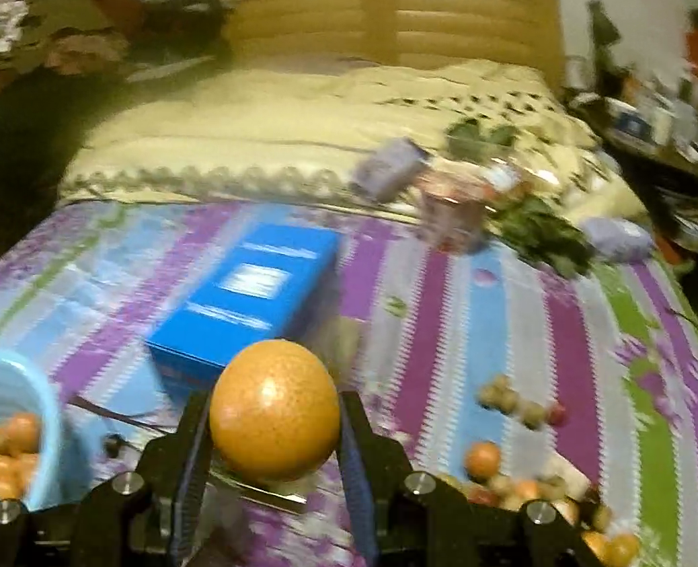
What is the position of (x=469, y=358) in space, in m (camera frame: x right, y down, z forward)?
(0.151, 0.090, 0.491)

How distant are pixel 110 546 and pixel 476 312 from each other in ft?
1.810

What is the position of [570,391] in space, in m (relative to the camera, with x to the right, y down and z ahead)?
(0.275, 0.122, 0.439)

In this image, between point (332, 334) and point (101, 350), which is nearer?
point (332, 334)

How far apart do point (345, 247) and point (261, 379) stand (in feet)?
1.933

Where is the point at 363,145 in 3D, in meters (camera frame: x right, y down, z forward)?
(0.041, -0.314, 0.913)

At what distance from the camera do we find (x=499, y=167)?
2.381 feet

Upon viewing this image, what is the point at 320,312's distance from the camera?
33.5 cm

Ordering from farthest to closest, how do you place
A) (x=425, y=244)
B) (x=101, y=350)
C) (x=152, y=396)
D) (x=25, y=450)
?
1. (x=425, y=244)
2. (x=101, y=350)
3. (x=152, y=396)
4. (x=25, y=450)

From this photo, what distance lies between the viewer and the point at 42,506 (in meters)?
0.219

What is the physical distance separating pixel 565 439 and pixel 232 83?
141.0 cm

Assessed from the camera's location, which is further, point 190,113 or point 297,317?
point 190,113

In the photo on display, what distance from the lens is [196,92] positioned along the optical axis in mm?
1355

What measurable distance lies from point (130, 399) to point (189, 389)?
237 millimetres

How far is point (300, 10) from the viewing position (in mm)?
1496

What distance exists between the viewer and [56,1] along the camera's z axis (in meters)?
0.991

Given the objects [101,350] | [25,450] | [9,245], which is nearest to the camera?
[25,450]

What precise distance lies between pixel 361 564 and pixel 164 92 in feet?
5.447

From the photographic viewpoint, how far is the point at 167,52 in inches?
56.05

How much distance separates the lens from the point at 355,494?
0.288 ft

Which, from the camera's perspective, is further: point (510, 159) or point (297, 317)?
point (510, 159)

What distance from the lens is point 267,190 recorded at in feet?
2.633

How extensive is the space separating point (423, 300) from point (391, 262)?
0.330 ft
